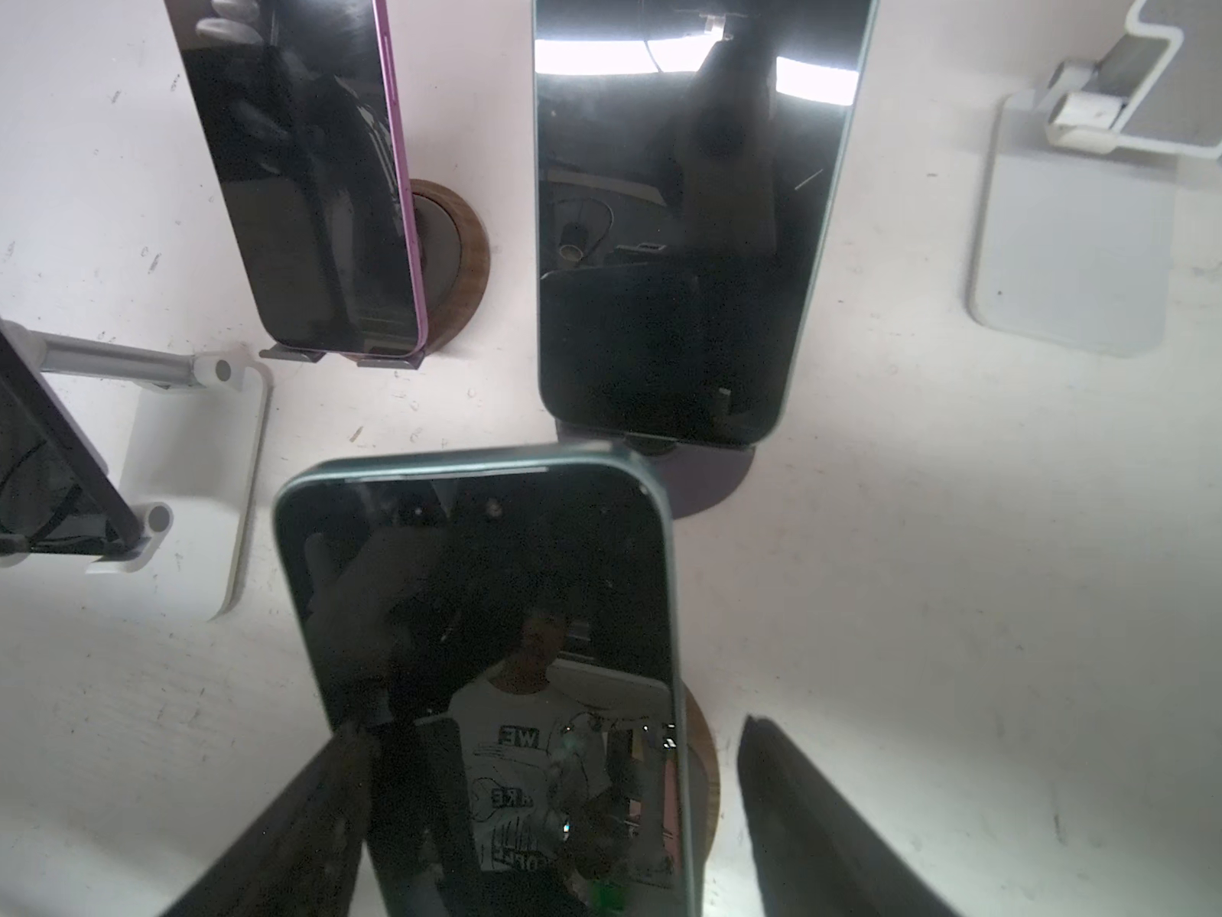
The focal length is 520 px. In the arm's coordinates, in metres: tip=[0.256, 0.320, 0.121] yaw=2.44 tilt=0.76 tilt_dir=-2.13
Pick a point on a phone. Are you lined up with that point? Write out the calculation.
Phone: at (488, 635)
Where the gripper would land if lowered vertically: (561, 747)
Gap right in the picture ≈ -0.010 m
Gap up in the picture ≈ 0.019 m
Picture right, in the arm's axes = (cos(yaw), sin(yaw)) = (cos(2.44), sin(2.44)) = (-0.764, 0.645)
Picture up, in the arm's axes = (-sin(yaw), cos(yaw)) = (-0.645, -0.764)
Move = gap right × picture right + gap up × picture up = -0.010 × (-0.764, 0.645) + 0.019 × (-0.645, -0.764) = (-0.005, -0.021) m
Target = tip + move = (0.256, 0.320) + (-0.005, -0.021) = (0.251, 0.299) m
Distance to move = √((-0.005)² + (-0.021)²) = 0.022 m
Lined up (within 0.02 m)? 0.022 ≥ 0.02, so no
